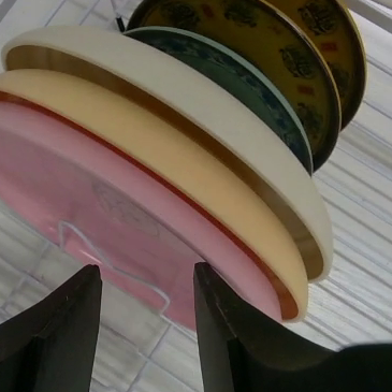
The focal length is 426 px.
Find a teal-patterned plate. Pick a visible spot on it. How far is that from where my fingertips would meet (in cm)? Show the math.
Where the fingertips would meet: pixel (147, 272), depth ≈ 14.9 cm
Teal-patterned plate: pixel (246, 80), depth ≈ 19.5 cm
Forward = object depth − fingertip depth = 19.5 − 14.9 = 4.6 cm
Right of the fingertips ≈ 4.4 cm
Down from the fingertips ≈ -8.2 cm
Straight-line distance = √(forward² + right² + down²) = √(4.6² + 4.4² + (-8.2)²) = 10.4 cm
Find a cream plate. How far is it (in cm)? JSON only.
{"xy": [171, 98], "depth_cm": 13.9}
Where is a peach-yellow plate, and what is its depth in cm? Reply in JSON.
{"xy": [171, 186], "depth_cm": 14.1}
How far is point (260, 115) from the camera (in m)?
0.196
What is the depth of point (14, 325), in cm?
9.2
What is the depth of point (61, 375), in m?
0.090
